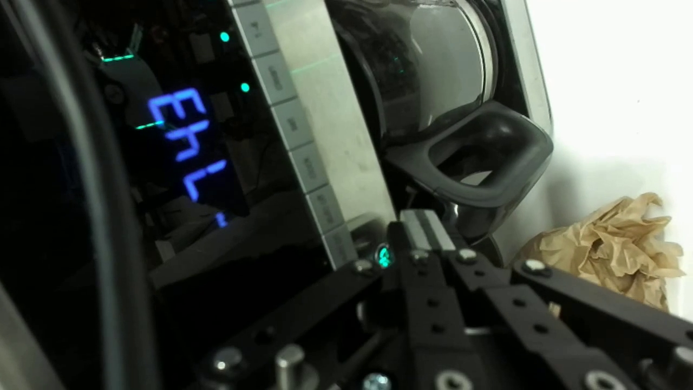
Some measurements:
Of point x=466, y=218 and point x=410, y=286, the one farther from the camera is point x=466, y=218.
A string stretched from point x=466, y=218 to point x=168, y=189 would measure 14.0 cm.
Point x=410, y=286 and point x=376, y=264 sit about 1.9 cm from each other.
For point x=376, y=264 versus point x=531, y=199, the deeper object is point x=531, y=199.
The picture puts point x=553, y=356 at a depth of 7.9 cm.
